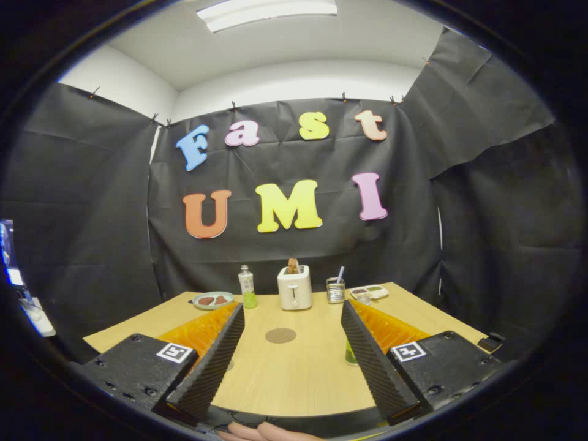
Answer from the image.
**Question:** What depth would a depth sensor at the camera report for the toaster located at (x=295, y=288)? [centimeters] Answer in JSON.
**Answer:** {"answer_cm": 71.7}

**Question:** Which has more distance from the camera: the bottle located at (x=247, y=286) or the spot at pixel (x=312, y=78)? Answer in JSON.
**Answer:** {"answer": "spot at pixel (x=312, y=78)"}

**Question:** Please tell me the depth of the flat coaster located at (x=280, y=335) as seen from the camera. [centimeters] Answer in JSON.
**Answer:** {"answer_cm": 51.0}

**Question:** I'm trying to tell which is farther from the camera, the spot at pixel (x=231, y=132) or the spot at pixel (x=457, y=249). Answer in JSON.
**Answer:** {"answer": "spot at pixel (x=231, y=132)"}

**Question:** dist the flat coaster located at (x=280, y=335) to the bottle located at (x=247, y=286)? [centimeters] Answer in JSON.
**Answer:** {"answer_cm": 30.8}

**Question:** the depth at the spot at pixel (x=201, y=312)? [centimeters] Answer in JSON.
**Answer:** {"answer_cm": 64.6}

